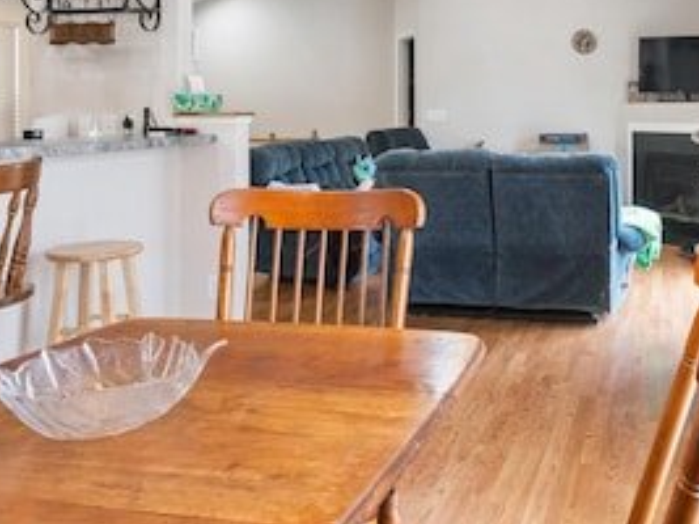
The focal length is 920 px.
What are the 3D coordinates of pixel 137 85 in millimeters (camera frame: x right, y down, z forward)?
(-1004, -862, 4712)

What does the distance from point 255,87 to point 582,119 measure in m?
3.70

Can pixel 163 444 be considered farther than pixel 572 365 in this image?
No

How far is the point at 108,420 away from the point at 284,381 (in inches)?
11.2

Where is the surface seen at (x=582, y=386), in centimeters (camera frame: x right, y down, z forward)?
(101, 54, 389)

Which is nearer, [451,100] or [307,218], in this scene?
[307,218]

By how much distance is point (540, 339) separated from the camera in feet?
15.6

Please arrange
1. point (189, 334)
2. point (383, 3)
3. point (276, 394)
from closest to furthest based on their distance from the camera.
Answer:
1. point (276, 394)
2. point (189, 334)
3. point (383, 3)

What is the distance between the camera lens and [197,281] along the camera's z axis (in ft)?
15.2

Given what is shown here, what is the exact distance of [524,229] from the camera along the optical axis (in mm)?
5023

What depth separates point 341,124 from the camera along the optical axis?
10.1m

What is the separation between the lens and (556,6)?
876 cm

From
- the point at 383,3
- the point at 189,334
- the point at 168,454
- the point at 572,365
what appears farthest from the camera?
the point at 383,3

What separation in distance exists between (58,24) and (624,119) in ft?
17.9

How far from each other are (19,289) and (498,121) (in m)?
6.79

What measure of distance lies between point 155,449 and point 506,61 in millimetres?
8280

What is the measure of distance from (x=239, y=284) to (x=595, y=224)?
202cm

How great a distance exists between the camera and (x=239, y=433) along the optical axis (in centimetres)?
120

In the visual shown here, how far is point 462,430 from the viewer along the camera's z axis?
3390 mm

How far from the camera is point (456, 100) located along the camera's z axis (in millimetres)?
9103

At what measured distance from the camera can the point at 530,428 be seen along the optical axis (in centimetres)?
339

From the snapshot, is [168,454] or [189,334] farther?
[189,334]

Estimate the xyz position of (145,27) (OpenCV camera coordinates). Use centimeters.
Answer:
(-96, -113, 464)
